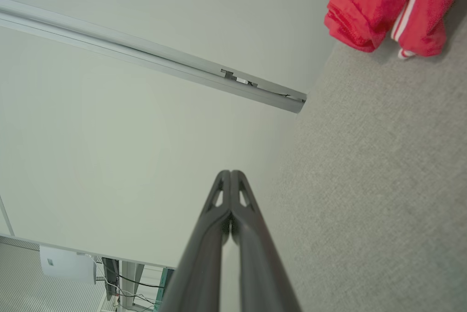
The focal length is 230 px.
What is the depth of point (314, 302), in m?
0.216
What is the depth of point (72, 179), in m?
0.873
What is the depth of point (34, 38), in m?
0.588
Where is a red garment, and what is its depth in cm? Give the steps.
Pixel: (361, 20)
Endpoints: (329, 28), (444, 28)
Size in pixels = 444 - 329 = 115 px
Physical size ≈ 9.4 cm
Distance from the camera = focal length · physical size / size in pixels = 230 · 9.4 / 115 = 18.8 cm
